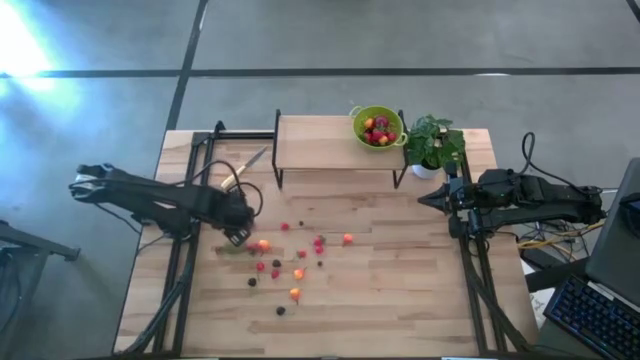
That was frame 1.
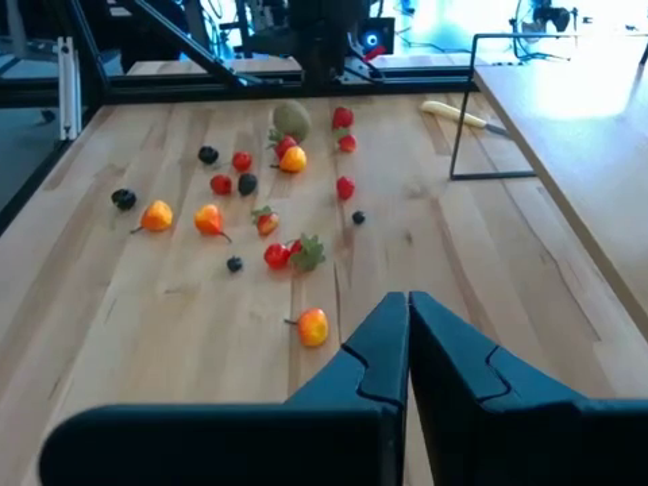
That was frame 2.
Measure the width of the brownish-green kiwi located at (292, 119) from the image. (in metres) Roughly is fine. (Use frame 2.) The span of the brownish-green kiwi located at (292, 119) from edge to edge is 0.06 metres.
